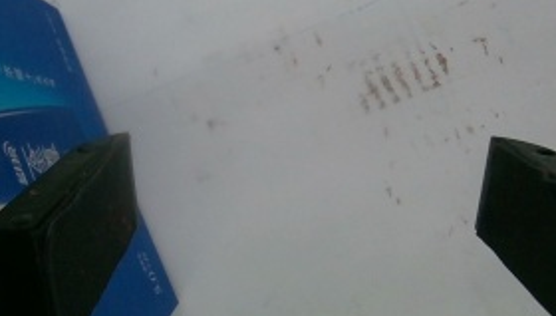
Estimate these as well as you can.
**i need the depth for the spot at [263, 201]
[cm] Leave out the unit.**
33.0

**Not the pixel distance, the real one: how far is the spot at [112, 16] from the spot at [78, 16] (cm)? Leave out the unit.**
2.6

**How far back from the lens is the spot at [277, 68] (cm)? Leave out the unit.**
32.4

